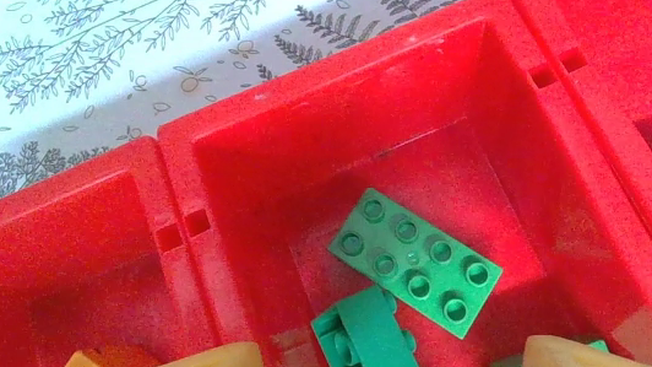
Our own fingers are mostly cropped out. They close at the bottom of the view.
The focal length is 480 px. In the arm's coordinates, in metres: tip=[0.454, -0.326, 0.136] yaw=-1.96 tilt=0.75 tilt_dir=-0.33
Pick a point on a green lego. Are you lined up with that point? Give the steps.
Green lego: pixel (433, 273)
Going straight down, the gripper lands at: (405, 351)
Gap right in the picture ~ 0.011 m
Gap up in the picture ~ 0.028 m
Picture right, in the arm's axes = (cos(yaw), sin(yaw)) = (cos(-1.96), sin(-1.96)) = (-0.379, -0.925)
Picture up, in the arm's axes = (-sin(yaw), cos(yaw)) = (0.925, -0.379)
Move = gap right * picture right + gap up * picture up = 0.011 * (-0.379, -0.925) + 0.028 * (0.925, -0.379) = (0.022, -0.021) m
Target = tip + move = (0.454, -0.326) + (0.022, -0.021) = (0.476, -0.347) m
Distance to move = sqrt(0.022**2 + (-0.021)**2) = 0.030 m
Lined up (within 0.02 m)? 0.030 >= 0.02, so no
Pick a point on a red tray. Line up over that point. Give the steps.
Red tray: pixel (647, 21)
Going straight down, the gripper lands at: (405, 351)
Gap right in the picture ~ 0.108 m
Gap up in the picture ~ 0.133 m
Picture right, in the arm's axes = (cos(yaw), sin(yaw)) = (cos(-1.96), sin(-1.96)) = (-0.379, -0.925)
Picture up, in the arm's axes = (-sin(yaw), cos(yaw)) = (0.925, -0.379)
Move = gap right * picture right + gap up * picture up = 0.108 * (-0.379, -0.925) + 0.133 * (0.925, -0.379) = (0.082, -0.150) m
Target = tip + move = (0.454, -0.326) + (0.082, -0.150) = (0.536, -0.476) m
Distance to move = sqrt(0.082**2 + (-0.150)**2) = 0.171 m
Lined up to begin with (within 0.02 m)? 0.171 >= 0.02, so no
